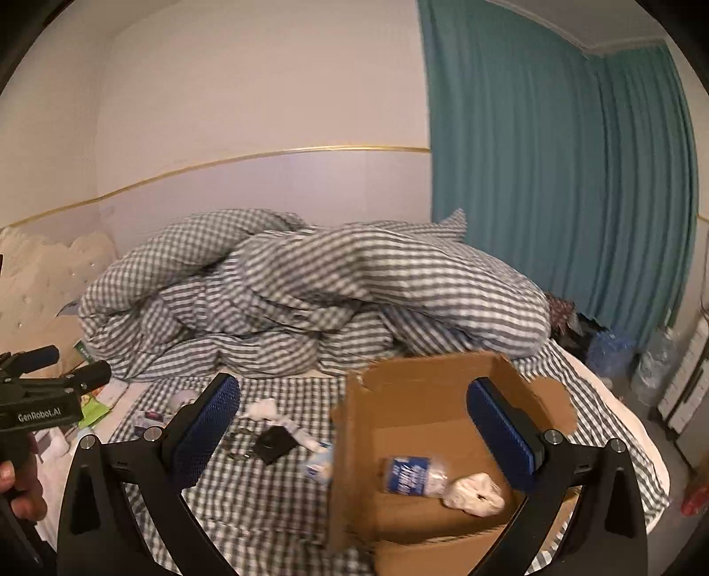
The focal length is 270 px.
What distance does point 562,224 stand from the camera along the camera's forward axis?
4.971 ft

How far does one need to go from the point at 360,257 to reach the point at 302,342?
0.24 meters

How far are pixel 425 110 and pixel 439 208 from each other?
0.55m

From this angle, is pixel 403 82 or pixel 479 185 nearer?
pixel 403 82

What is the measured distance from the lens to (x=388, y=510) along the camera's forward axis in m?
0.30

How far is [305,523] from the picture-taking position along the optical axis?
0.938ft

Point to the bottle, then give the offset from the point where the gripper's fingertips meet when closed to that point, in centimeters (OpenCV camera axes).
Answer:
[412,473], offset (7.6, 19.9, 17.6)

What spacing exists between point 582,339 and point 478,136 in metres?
1.59

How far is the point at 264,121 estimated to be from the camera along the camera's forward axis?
43.73 inches

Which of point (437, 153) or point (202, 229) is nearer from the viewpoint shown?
point (202, 229)

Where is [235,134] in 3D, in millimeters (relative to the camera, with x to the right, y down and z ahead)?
(-605, -830, 1122)

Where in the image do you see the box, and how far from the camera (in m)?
(425, 398), 0.428 m

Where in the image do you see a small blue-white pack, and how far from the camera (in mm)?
(320, 461), 378 mm

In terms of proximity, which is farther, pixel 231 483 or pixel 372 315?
pixel 372 315

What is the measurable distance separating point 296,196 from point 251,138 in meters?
0.40

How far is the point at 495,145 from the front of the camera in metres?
1.28

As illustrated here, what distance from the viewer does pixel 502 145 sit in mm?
1282

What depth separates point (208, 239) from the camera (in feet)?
1.85

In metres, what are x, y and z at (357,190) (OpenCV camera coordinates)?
(0.015, -0.535, 1.306)

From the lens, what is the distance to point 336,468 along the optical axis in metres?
0.31

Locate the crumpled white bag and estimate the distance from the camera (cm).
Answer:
(475, 489), 28.4 cm
